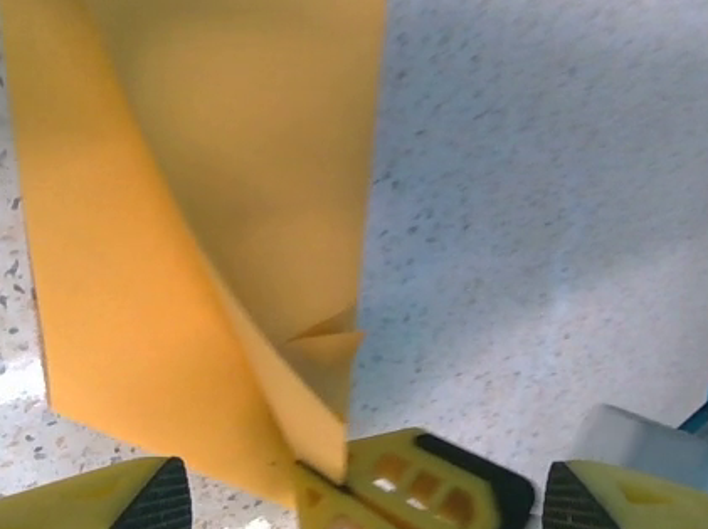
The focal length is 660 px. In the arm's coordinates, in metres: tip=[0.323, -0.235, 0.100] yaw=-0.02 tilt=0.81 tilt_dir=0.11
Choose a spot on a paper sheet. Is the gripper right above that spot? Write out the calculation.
Paper sheet: pixel (189, 185)
Going straight down, the gripper lands at: (88, 299)
Error right in the image: about 0.029 m
Error up in the image: about 0.022 m
Image right, in the arm's axes = (cos(yaw), sin(yaw)) = (cos(-0.02), sin(-0.02)) = (1.000, -0.020)
Image up, in the arm's axes = (-sin(yaw), cos(yaw)) = (0.020, 1.000)
Move = error right * image right + error up * image up = 0.029 * (1.000, -0.020) + 0.022 * (0.020, 1.000) = (0.029, 0.021) m
Target = tip + move = (0.323, -0.235) + (0.029, 0.021) = (0.352, -0.214) m
Distance to move = sqrt(0.029^2 + 0.021^2) = 0.036 m
Lined up (within 0.02 m)? 0.036 >= 0.02, so no
